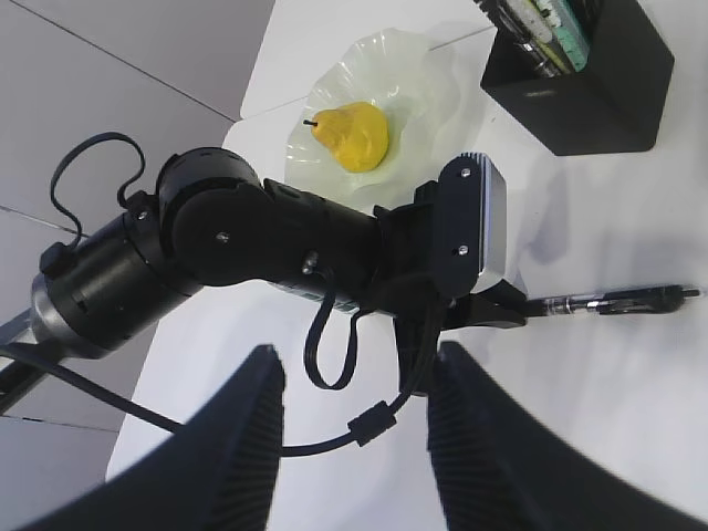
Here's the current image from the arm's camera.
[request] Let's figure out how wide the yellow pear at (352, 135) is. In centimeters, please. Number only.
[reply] 7.1
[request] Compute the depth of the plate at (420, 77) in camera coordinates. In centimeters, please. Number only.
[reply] 55.7
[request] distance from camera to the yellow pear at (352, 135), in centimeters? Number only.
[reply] 55.0
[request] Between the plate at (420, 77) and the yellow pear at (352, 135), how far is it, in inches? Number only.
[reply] 3.6
